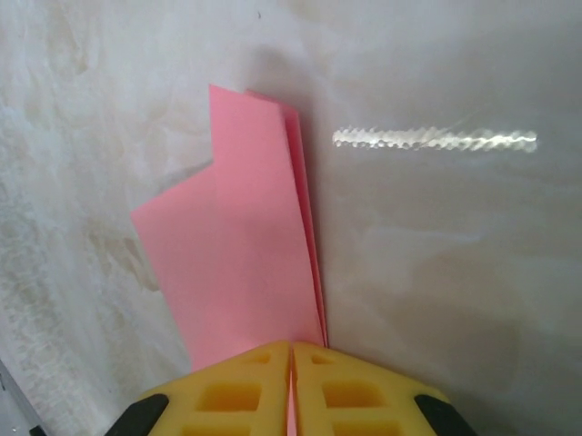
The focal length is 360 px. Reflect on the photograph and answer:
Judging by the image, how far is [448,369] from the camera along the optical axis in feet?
0.220

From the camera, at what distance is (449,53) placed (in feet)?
0.178

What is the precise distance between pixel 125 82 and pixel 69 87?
0.046 meters

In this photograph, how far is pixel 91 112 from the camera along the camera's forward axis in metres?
0.135

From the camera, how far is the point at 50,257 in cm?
21.8

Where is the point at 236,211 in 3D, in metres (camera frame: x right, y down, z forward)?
(-0.013, -0.003, 0.088)

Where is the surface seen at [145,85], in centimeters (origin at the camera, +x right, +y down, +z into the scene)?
(-4.4, -4.1, 10.8)

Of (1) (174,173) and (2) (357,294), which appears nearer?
(2) (357,294)

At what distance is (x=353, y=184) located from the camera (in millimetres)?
71

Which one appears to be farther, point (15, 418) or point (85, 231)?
point (15, 418)

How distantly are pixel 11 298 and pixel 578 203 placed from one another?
425 millimetres

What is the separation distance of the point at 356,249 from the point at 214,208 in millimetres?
42

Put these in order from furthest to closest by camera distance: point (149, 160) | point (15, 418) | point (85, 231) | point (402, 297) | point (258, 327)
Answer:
1. point (15, 418)
2. point (85, 231)
3. point (149, 160)
4. point (258, 327)
5. point (402, 297)

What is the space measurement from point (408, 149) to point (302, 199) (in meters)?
0.025

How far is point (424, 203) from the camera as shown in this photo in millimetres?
62

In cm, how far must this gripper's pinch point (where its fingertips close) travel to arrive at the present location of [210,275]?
3.3

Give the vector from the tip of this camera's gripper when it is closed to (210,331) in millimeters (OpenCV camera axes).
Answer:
(-26, -1, 20)

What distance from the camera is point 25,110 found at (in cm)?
18.2

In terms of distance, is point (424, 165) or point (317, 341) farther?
point (317, 341)

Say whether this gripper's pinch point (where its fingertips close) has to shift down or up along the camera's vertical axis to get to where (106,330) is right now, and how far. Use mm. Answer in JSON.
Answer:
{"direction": "down", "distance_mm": 21}

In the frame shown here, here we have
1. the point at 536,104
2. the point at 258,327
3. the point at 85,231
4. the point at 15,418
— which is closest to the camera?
the point at 536,104

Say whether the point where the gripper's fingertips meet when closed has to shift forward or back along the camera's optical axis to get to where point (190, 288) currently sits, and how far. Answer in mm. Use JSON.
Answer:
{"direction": "forward", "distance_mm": 21}

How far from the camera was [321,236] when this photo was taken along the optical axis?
79 mm

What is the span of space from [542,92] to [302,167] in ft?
0.138

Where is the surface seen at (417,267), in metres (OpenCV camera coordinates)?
(0.023, 0.008, 0.066)

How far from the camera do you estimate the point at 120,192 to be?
0.136 meters
